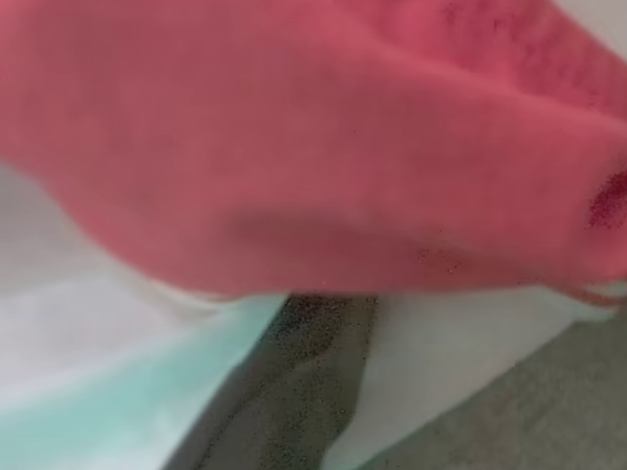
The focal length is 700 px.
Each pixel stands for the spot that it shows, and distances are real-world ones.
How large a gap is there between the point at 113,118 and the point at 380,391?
47 millimetres

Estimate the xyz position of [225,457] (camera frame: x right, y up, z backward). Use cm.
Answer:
(-0.8, -2.1, -7.2)

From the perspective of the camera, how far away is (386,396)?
93 millimetres

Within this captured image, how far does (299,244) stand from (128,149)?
0.060 feet

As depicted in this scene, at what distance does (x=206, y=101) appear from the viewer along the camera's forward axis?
0.223ft

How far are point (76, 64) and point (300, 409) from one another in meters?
0.041

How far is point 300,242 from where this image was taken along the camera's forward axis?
75mm

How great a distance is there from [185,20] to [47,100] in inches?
0.64

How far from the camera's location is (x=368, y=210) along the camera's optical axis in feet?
0.225

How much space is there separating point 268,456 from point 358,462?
0.075 ft

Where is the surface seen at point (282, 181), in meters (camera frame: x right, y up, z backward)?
(-0.003, 0.005, -0.069)

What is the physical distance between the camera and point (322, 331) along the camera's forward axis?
85mm

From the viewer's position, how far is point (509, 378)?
0.310 feet

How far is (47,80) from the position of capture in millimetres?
72

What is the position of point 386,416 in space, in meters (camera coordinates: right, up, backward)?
(0.010, -0.024, -0.093)

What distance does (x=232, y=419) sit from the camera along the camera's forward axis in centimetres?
7.6

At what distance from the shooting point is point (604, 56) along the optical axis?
0.066 meters
